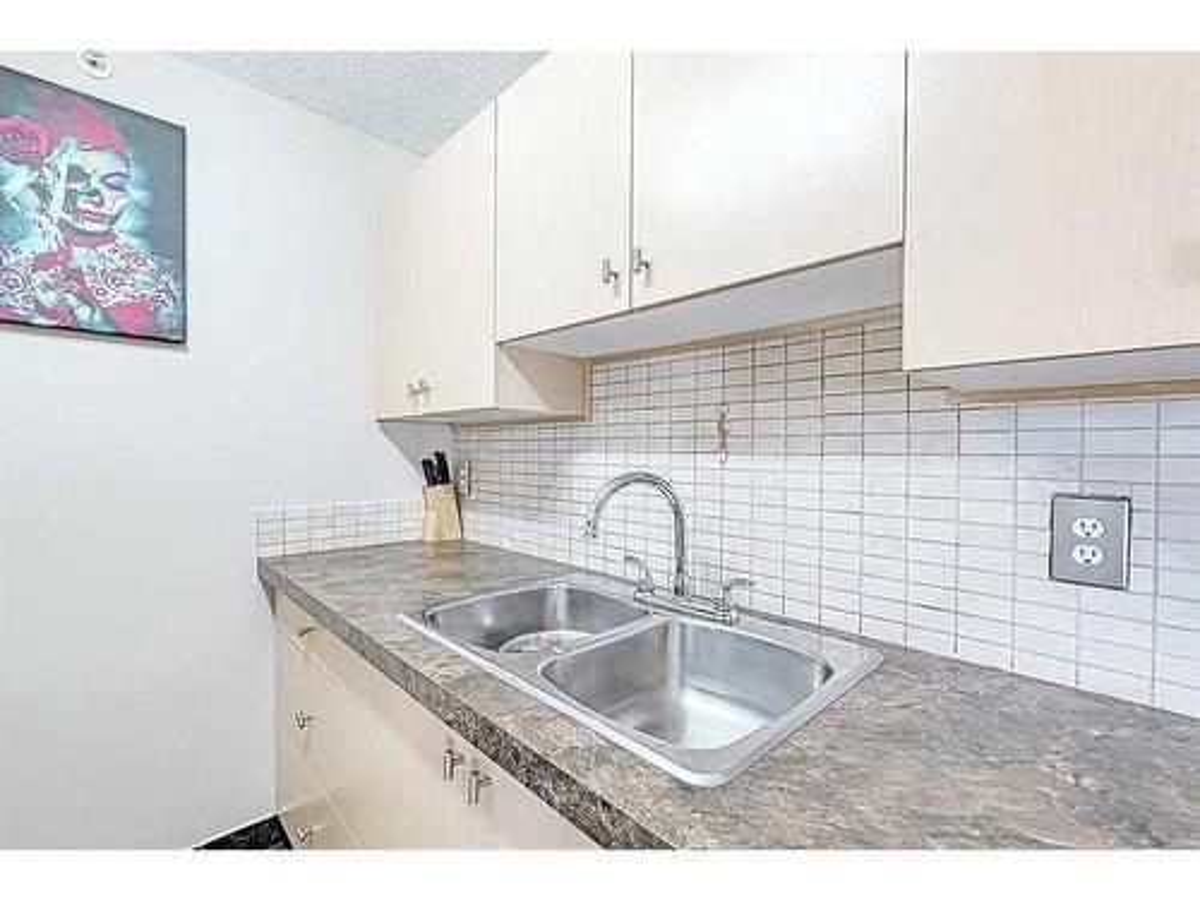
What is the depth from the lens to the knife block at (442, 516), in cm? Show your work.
Edges: (442, 484), (442, 542)
Physical span across the line of sight ≈ 20.2 cm
Span in the image = 542 − 484 = 58 px
Focal length ≈ 580 px
Depth = focal length × physical span / span in the image = 580 × 20.2 / 58 = 202.0 cm
